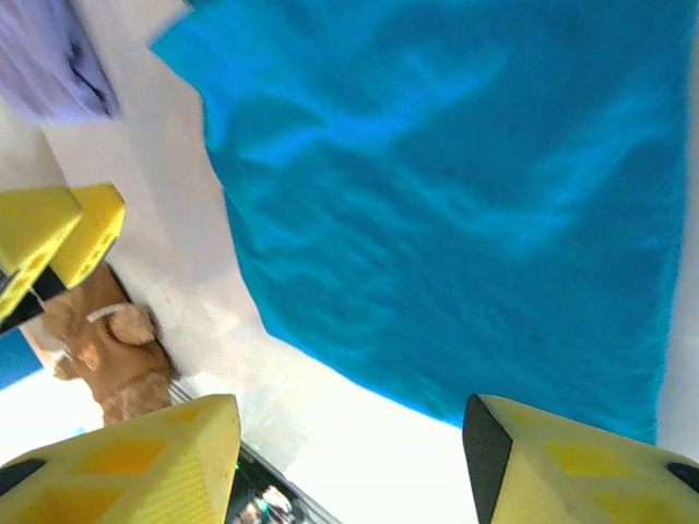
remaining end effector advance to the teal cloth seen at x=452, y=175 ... 8.2 cm.
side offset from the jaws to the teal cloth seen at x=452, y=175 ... 3.5 cm to the right.
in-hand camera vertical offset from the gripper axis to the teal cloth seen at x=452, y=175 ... 3.1 cm up.
